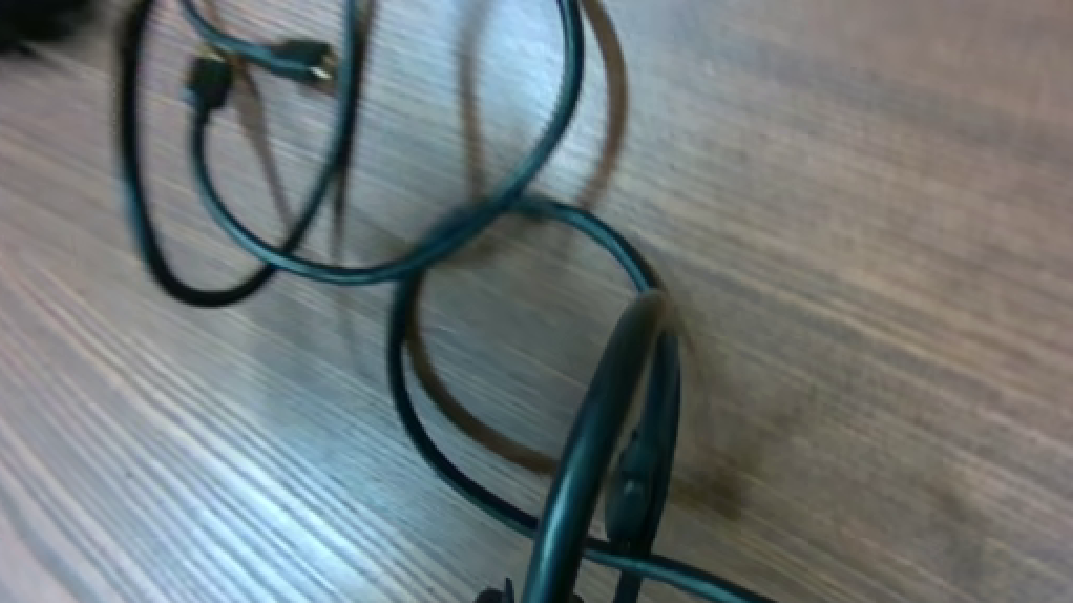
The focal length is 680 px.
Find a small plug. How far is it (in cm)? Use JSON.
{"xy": [211, 70], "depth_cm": 25.6}
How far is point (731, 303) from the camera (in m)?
0.185
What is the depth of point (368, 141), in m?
0.232
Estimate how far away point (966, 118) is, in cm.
16.2
